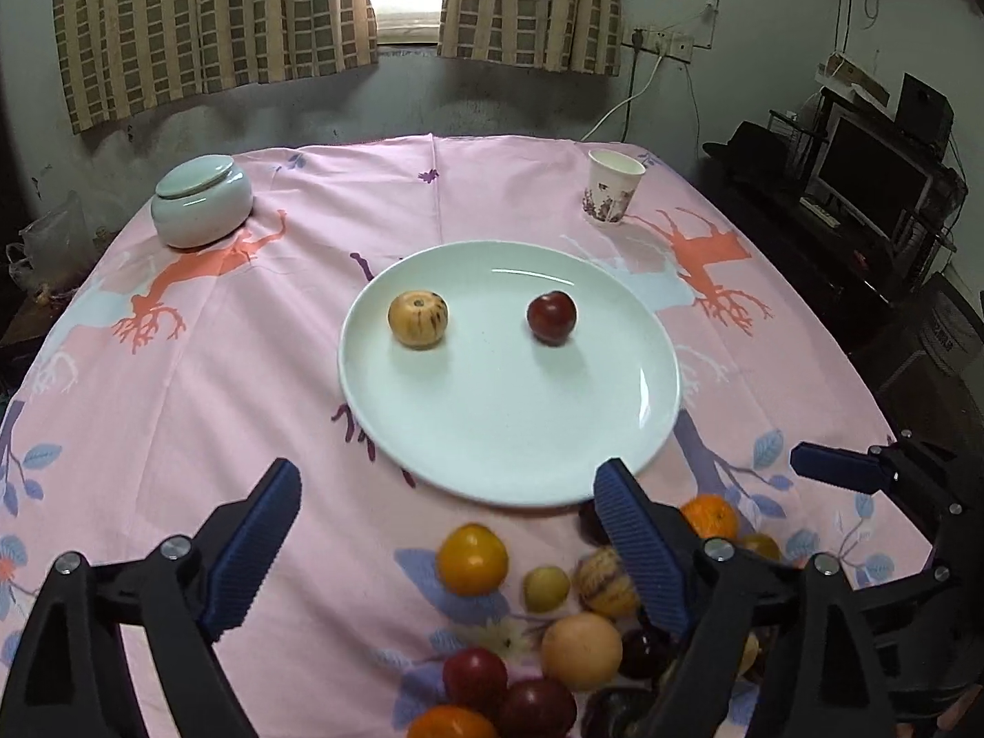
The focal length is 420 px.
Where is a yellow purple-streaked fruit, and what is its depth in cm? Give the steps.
Location: (419, 318)
Edges: (387, 320), (447, 320)
Span in pixels = 447 − 387 = 60 px
True span ≈ 4.5 cm
Depth = focal length × true span / span in pixels = 420 × 4.5 / 60 = 31.5 cm
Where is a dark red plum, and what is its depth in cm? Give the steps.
Location: (551, 318)
Edges: (551, 291), (551, 346)
Span in pixels = 346 − 291 = 55 px
True span ≈ 4.3 cm
Depth = focal length × true span / span in pixels = 420 × 4.3 / 55 = 32.8 cm
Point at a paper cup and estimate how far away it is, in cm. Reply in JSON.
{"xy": [612, 194], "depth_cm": 44.6}
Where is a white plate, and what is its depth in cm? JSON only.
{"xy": [501, 448], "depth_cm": 27.3}
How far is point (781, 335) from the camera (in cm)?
34.1
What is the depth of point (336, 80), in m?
0.924
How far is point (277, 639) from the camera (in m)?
0.183
